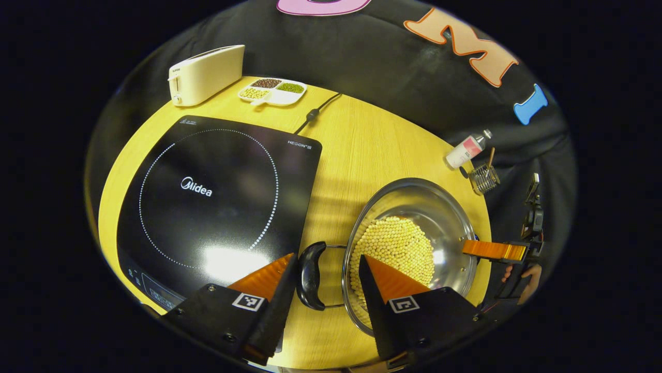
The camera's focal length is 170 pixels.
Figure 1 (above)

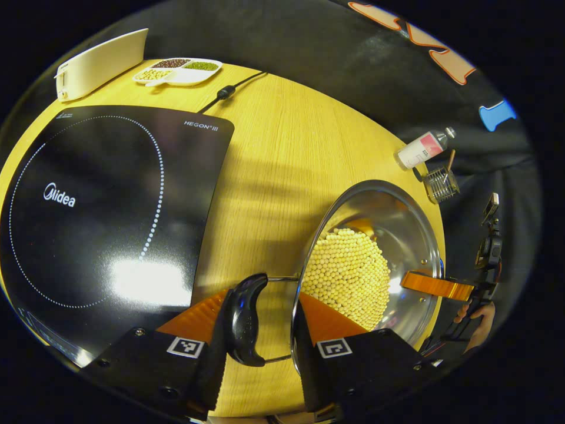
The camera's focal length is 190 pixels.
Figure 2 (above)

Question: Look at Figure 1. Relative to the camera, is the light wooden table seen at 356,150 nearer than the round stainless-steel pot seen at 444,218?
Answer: No.

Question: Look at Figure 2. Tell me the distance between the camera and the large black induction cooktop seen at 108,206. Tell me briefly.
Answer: Somewhere near 91 millimeters.

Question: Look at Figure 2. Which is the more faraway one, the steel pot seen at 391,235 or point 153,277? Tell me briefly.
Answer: The steel pot seen at 391,235 is further.

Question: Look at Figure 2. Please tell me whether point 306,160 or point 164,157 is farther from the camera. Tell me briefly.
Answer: The farther one is point 306,160.

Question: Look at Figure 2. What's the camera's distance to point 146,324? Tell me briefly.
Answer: Somewhere near 82 millimeters.

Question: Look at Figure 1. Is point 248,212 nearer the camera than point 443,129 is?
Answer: Yes.

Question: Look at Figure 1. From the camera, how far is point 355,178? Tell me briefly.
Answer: The camera is 268 millimeters from point 355,178.

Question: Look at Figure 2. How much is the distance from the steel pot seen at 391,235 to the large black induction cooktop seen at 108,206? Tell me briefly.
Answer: My estimate is 311 millimeters.

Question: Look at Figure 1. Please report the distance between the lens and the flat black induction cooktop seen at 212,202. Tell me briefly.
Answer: Around 138 millimeters.

